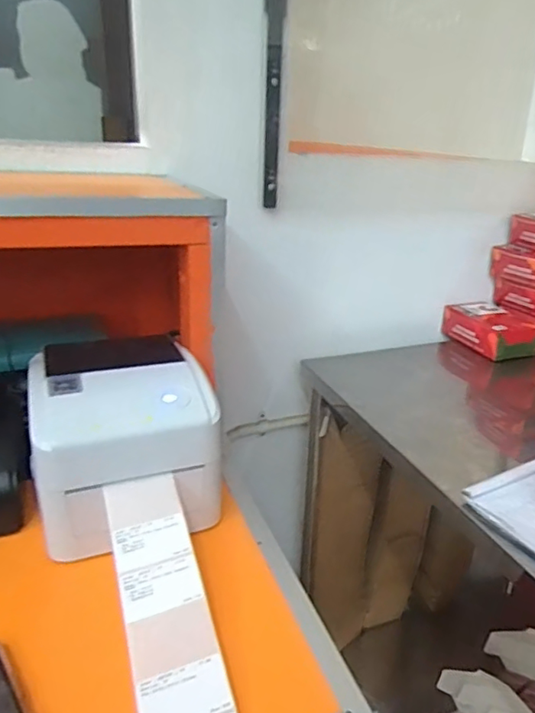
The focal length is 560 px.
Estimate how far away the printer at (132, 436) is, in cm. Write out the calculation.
Edge pixels: (102, 339), (102, 555)
Real size ≈ 22.6 cm
Size in the image = 555 − 339 = 216 px
Distance = focal length × real size ÷ size in the image = 560 × 22.6 ÷ 216 = 58.6 cm
